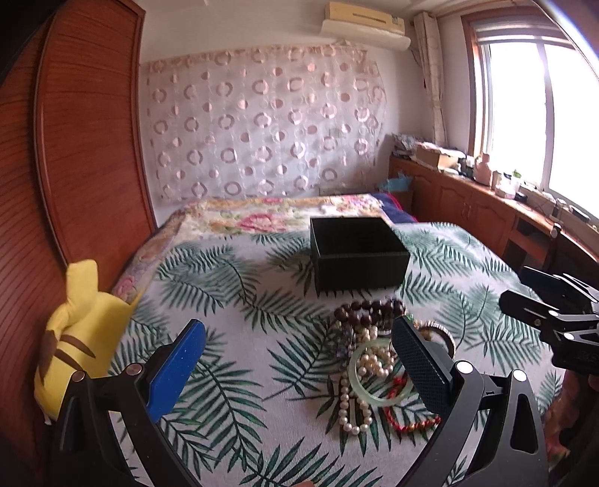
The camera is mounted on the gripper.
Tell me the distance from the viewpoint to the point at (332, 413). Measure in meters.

The point at (332, 413) sits about 0.171 m away.

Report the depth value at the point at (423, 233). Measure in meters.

0.462 m or so.

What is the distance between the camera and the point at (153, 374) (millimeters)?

It's roughly 62 mm from the lens.

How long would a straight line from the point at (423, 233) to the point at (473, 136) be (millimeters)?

Roughly 1820 mm.

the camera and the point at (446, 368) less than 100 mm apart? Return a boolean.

true

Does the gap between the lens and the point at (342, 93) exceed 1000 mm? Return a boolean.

true

